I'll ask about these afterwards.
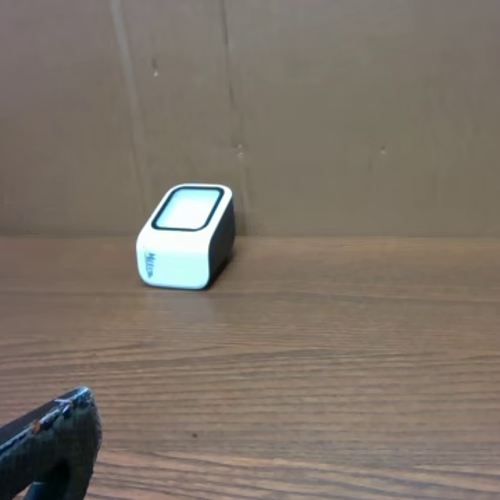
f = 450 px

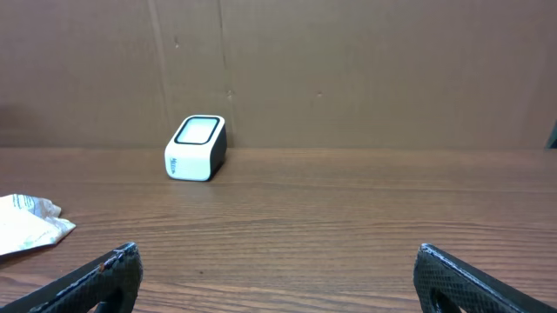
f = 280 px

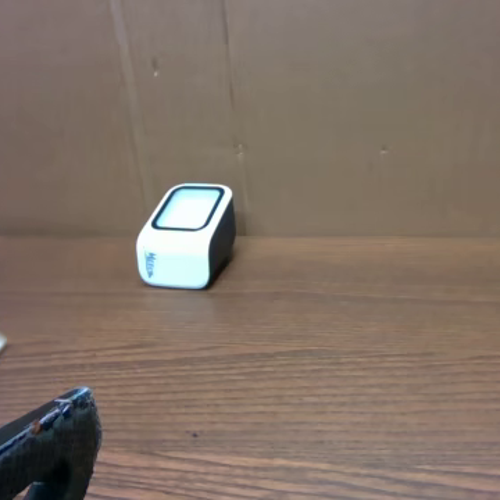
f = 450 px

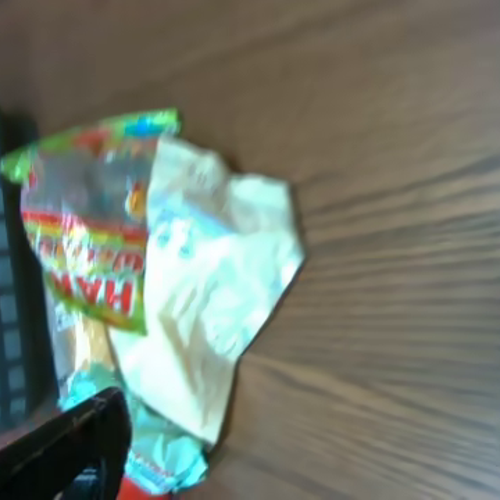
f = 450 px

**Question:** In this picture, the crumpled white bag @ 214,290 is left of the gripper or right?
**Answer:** Left

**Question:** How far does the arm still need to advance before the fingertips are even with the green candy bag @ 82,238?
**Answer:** 0.192 m

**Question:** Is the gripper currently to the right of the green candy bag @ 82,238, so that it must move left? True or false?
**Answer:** True

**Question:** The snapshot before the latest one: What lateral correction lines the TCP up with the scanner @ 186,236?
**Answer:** Left by 0.144 m

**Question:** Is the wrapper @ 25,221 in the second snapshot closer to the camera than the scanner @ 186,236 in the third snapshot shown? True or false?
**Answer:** True

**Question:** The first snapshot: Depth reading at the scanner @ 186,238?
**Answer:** 0.504 m

